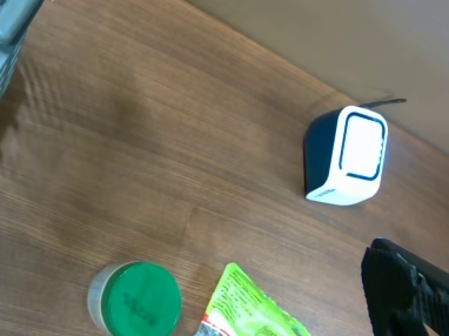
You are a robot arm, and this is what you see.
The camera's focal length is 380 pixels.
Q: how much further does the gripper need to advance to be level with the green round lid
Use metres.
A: 0.152 m
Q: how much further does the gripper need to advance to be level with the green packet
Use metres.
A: 0.211 m
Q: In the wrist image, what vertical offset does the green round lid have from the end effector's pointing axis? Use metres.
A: down by 0.200 m
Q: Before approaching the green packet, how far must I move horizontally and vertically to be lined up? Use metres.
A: right by 0.075 m, then down by 0.294 m
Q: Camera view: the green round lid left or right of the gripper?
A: left
